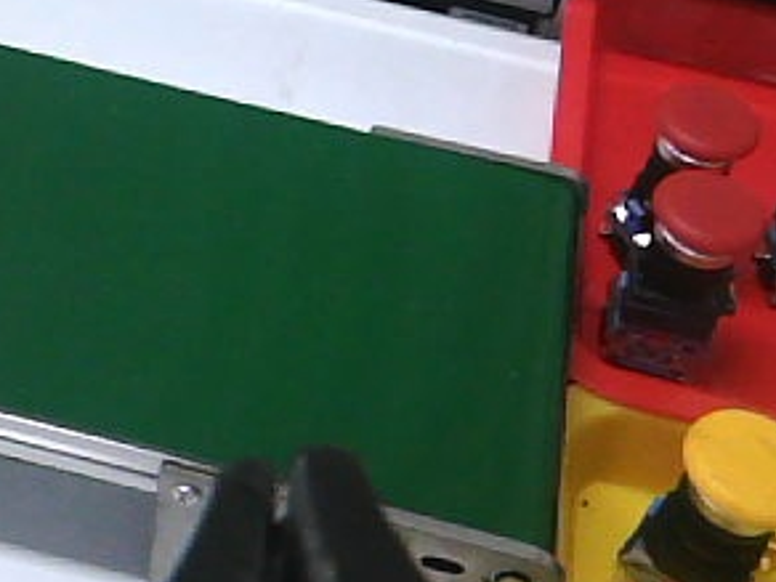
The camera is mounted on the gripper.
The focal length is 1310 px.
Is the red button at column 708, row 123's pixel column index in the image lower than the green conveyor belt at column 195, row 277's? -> No
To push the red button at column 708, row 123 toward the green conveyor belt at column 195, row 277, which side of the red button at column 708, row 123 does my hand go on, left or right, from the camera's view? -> Right
